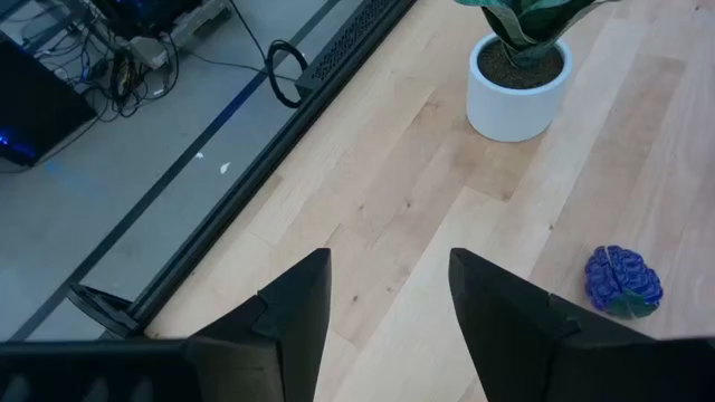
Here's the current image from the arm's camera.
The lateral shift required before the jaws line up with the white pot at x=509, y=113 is 13.7 centimeters right.
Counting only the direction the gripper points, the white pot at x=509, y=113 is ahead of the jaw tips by 27.0 centimeters.
